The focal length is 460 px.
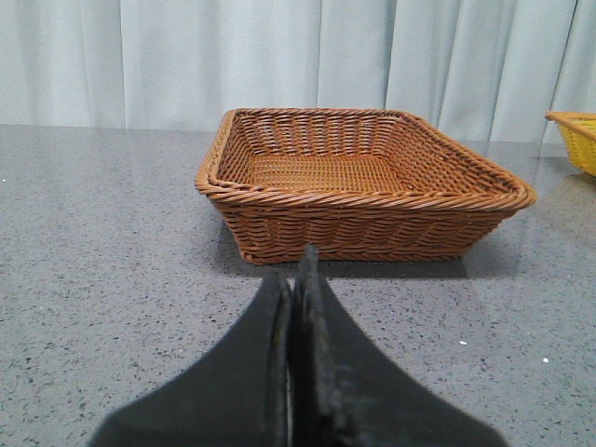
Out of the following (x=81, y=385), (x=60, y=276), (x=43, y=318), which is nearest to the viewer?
(x=81, y=385)

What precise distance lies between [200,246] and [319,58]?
466 mm

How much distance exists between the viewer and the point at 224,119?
52.9 cm

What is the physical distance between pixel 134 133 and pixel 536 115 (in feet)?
2.21

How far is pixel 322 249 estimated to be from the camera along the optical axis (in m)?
0.33

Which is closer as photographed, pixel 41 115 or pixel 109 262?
pixel 109 262

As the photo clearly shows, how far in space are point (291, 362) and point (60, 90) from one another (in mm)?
776

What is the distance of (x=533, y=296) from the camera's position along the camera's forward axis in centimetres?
31.6

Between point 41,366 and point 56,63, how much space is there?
62.7 cm

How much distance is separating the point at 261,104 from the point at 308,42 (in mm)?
125

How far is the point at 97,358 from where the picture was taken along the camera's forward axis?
241mm

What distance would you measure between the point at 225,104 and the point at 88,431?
622 mm

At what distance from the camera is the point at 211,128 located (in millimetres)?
775

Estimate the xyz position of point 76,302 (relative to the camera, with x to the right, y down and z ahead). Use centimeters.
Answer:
(-13.9, 6.2, 28.8)

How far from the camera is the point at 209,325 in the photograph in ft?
0.89

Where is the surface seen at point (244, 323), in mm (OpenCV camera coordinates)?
(-11, 24, 92)

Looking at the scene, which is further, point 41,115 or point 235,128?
point 41,115

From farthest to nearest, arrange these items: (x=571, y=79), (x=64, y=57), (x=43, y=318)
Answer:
(x=571, y=79)
(x=64, y=57)
(x=43, y=318)

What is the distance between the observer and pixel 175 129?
0.77m

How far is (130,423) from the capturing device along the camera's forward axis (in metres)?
0.06

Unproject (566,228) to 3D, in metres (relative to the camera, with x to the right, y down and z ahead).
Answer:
(0.251, 0.024, 0.432)

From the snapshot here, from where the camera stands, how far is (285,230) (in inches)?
12.27
